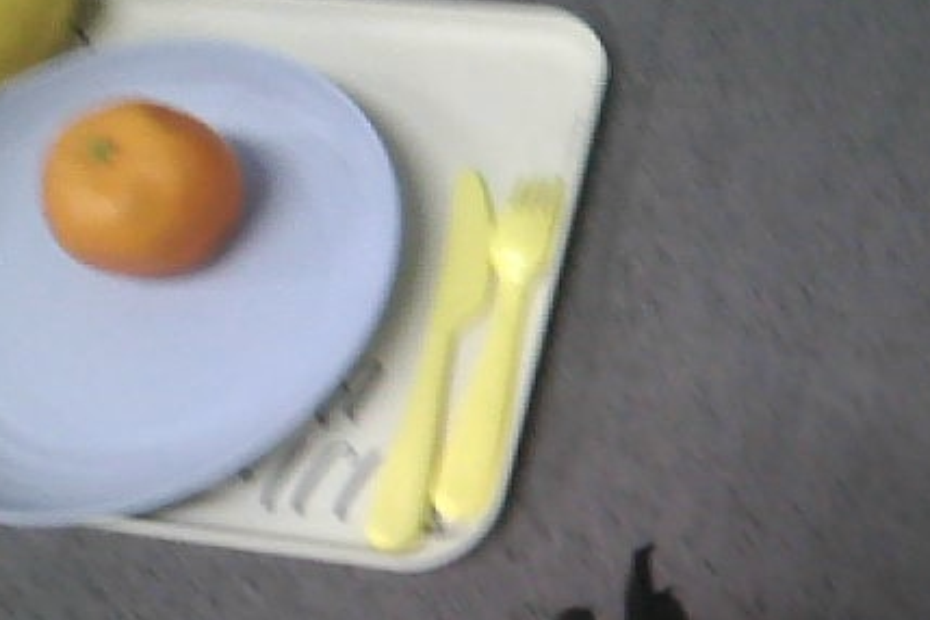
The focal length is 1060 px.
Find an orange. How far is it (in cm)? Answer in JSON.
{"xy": [141, 181], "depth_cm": 39.5}
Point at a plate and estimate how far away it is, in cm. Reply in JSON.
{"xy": [83, 393], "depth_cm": 42.8}
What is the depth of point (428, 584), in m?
0.390
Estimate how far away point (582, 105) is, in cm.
45.7
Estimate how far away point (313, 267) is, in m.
0.442
